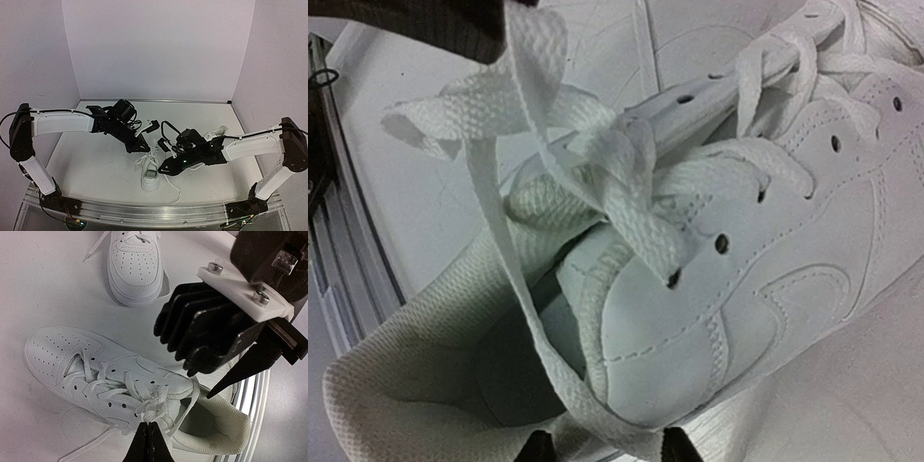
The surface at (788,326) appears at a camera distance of 9.4 cm.
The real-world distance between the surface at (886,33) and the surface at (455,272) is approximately 14.1 cm.
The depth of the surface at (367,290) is 27.1 cm.
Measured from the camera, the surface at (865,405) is 13.4 cm away.
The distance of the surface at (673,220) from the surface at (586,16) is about 20.7 cm.
